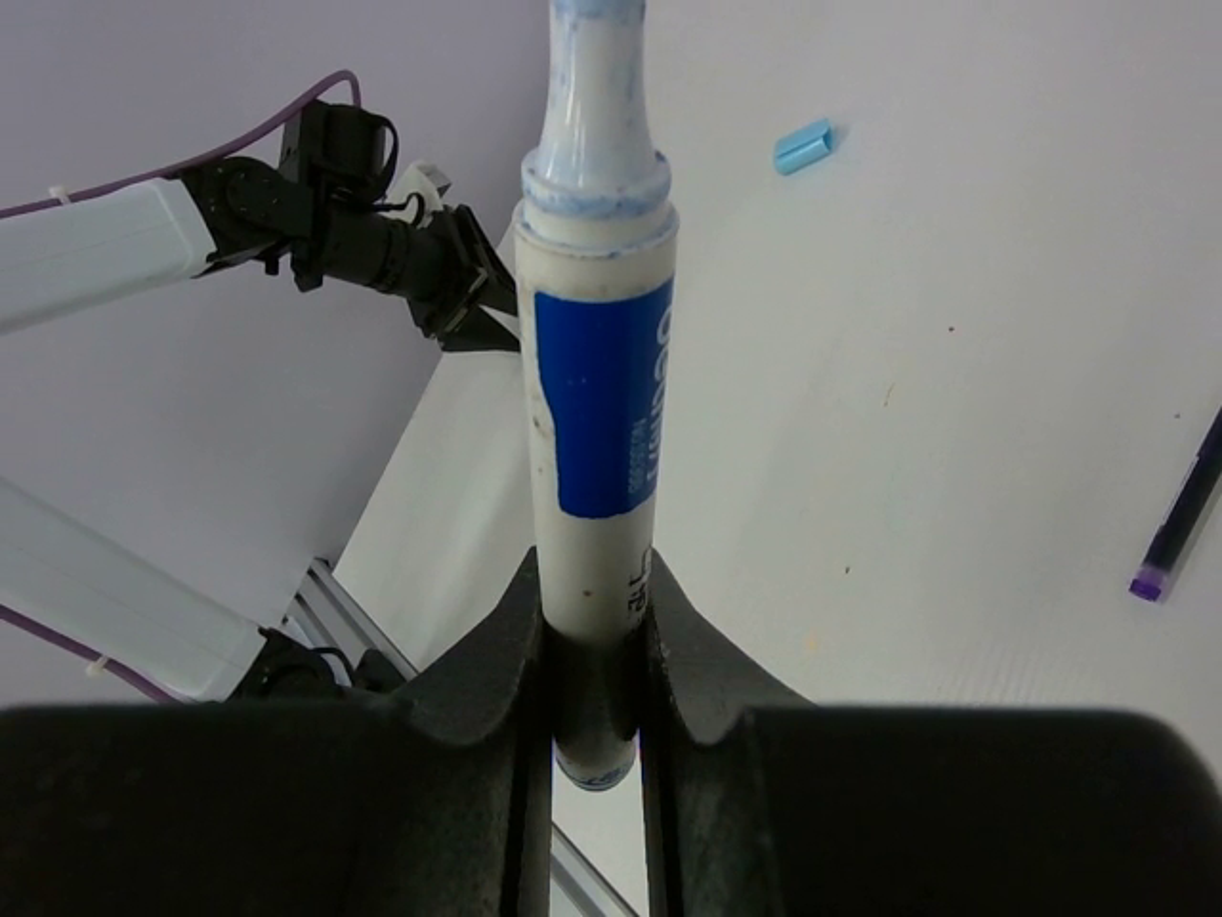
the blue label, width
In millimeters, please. approx. 12 mm
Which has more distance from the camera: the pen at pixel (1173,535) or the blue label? the pen
